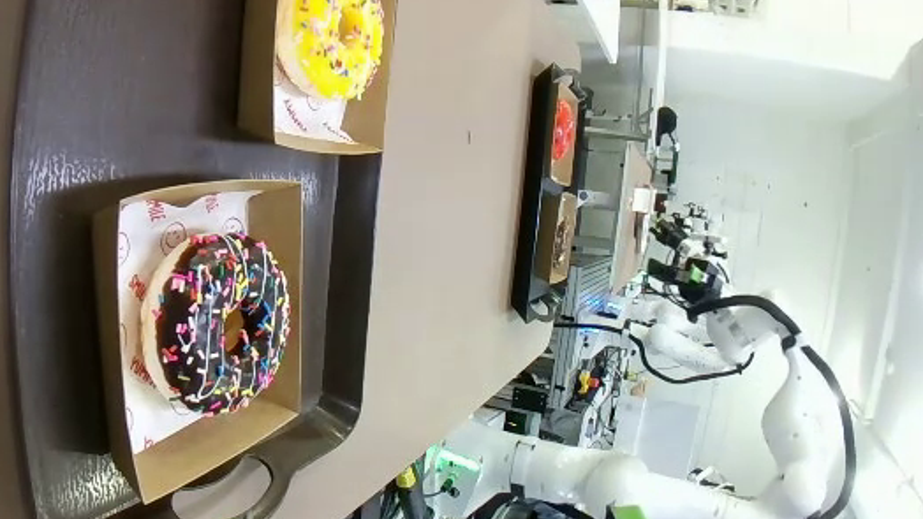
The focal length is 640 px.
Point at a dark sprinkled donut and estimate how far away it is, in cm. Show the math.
Pixel: (215, 322)
Endpoints: (216, 234), (227, 411)
Size in pixels = sqrt((227 - 216)^2 + (411 - 234)^2) = 177 px
True size ≈ 8.9 cm
Distance from the camera = focal length * true size / size in pixels = 640 * 8.9 / 177 = 32.2 cm
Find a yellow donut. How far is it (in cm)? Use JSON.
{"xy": [332, 27], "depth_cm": 33.7}
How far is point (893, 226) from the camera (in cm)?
352.6
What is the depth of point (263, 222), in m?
0.357
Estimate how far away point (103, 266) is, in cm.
25.2
